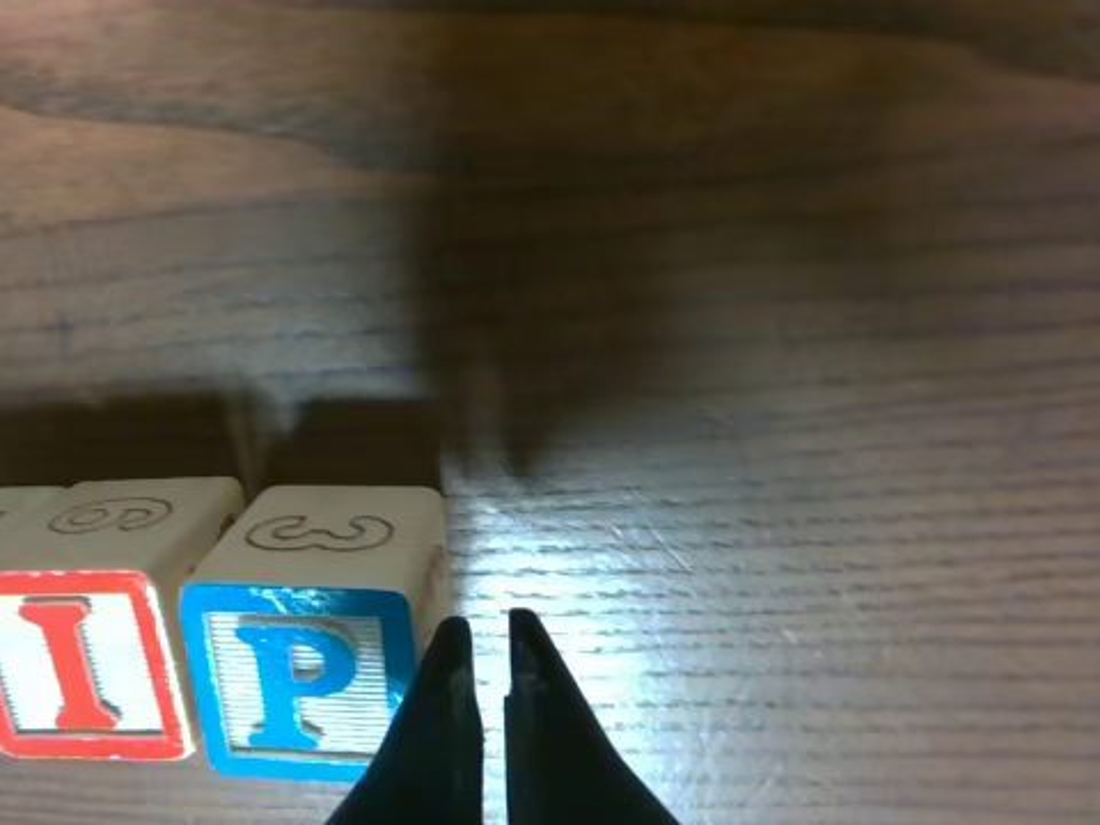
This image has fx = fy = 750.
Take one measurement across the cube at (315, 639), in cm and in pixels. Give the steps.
Actual size ≈ 4.1 cm
Endpoints: (315, 486), (315, 778)
Size in the image = 778 − 486 = 292 px
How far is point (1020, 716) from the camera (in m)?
0.118
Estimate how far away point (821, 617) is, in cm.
11.7
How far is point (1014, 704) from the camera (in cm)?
11.7
